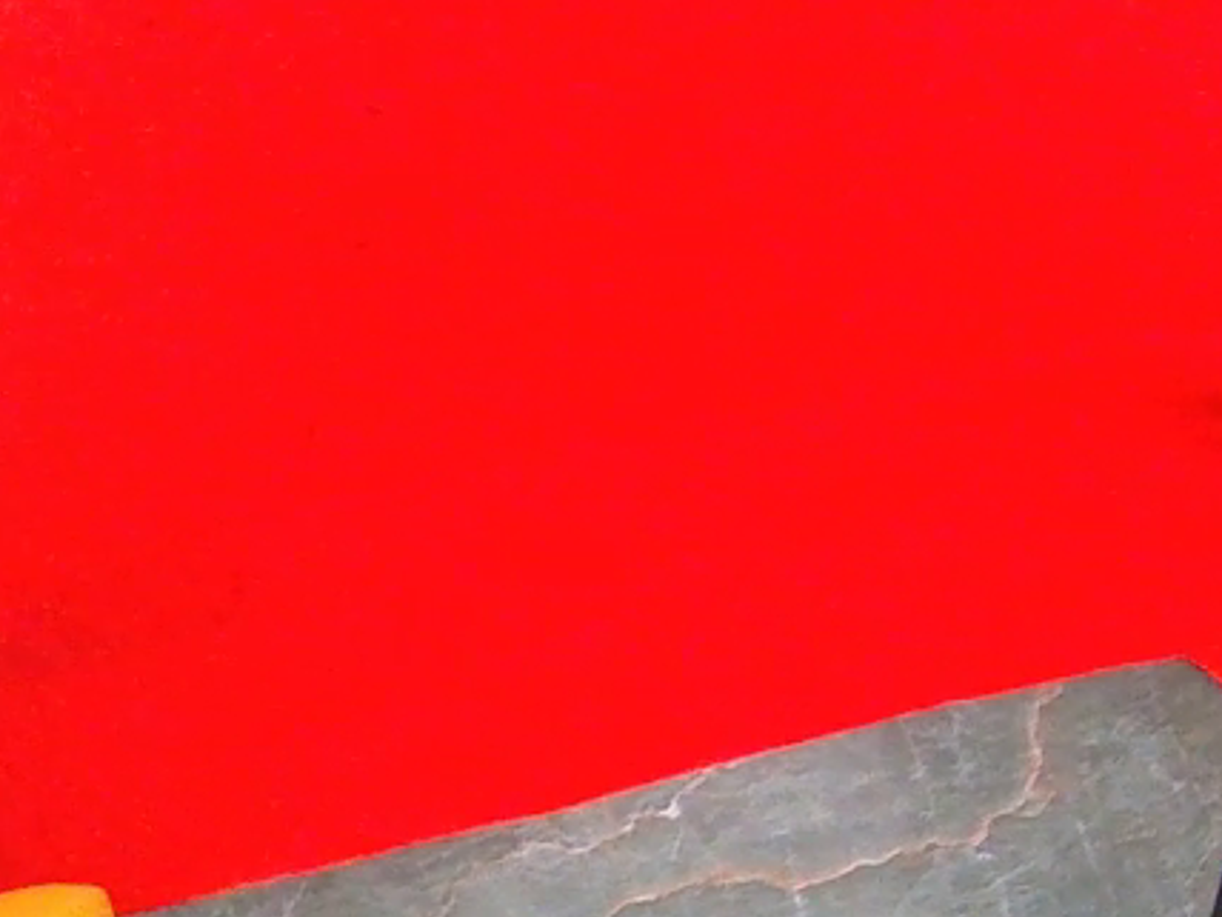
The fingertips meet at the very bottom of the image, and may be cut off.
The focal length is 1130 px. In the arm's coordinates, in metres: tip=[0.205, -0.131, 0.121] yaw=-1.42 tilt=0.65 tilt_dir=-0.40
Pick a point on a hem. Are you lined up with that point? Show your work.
Hem: pixel (606, 784)
Spot straight below the gripper: (438, 752)
Offset right in the picture ≈ 0.031 m
Offset up in the picture ≈ -0.008 m
Picture right, in the arm's axes = (cos(yaw), sin(yaw)) = (cos(-1.42), sin(-1.42)) = (0.150, -0.989)
Picture up, in the arm's axes = (-sin(yaw), cos(yaw)) = (0.989, 0.150)
Move = offset right × picture right + offset up × picture up = 0.031 × (0.150, -0.989) + (-0.008) × (0.989, 0.150) = (-0.003, -0.032) m
Goal = tip + move = (0.205, -0.131) + (-0.003, -0.032) = (0.202, -0.163) m
Length of the move = √((-0.003)² + (-0.032)²) = 0.032 m
Lined up (within 0.02 m)? 0.032 ≥ 0.02, so no
